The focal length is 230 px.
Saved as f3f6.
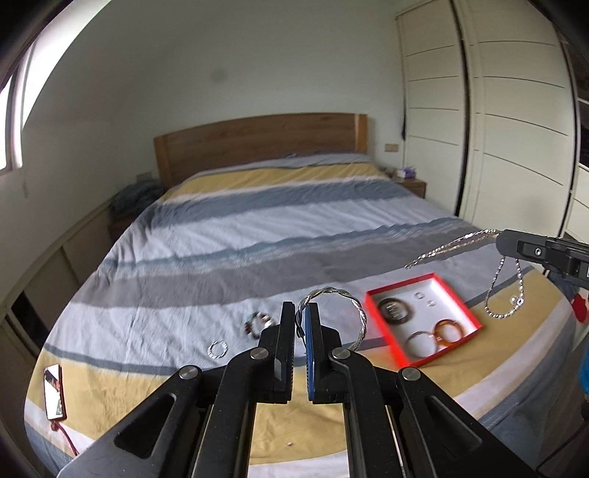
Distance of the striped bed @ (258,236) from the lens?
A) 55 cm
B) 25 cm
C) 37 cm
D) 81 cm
D) 81 cm
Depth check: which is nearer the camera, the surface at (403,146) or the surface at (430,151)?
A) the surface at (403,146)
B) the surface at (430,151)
B) the surface at (430,151)
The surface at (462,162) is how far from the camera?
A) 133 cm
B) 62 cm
A) 133 cm
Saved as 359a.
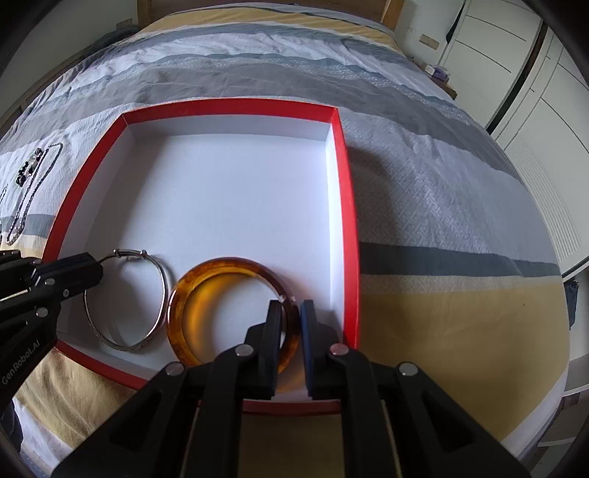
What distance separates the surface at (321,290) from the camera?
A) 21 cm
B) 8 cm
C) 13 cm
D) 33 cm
C) 13 cm
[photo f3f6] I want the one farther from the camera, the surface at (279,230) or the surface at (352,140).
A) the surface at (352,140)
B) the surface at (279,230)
A) the surface at (352,140)
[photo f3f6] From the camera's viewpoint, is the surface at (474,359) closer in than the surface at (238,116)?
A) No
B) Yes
B) Yes
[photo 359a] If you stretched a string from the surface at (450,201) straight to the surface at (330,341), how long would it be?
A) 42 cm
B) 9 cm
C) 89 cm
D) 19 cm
D) 19 cm
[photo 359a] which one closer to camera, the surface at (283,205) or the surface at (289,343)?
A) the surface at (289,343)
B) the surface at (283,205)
A) the surface at (289,343)
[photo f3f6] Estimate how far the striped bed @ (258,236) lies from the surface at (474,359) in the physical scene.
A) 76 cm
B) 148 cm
A) 76 cm
